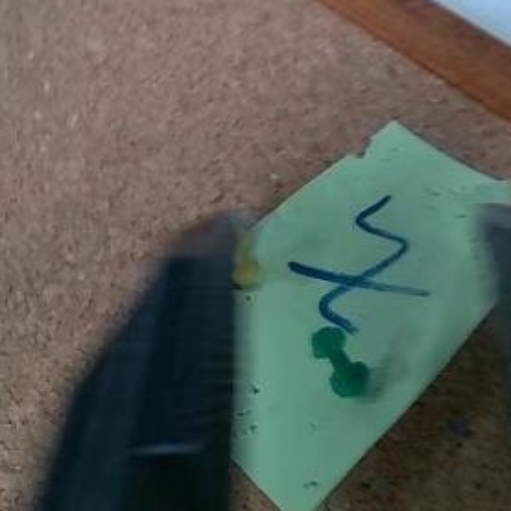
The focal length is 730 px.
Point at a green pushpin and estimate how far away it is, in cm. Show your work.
Pixel: (336, 366)
Opposite edges: (323, 329), (360, 397)
Size in the image = sqrt((360 - 323)**2 + (397 - 329)**2) = 77 px
True size ~ 1.5 cm
Distance from the camera = focal length * true size / size in the image = 730 * 1.5 / 77 = 14.2 cm
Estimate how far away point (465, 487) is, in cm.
12.6
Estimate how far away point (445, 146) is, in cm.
16.4
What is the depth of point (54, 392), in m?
0.14
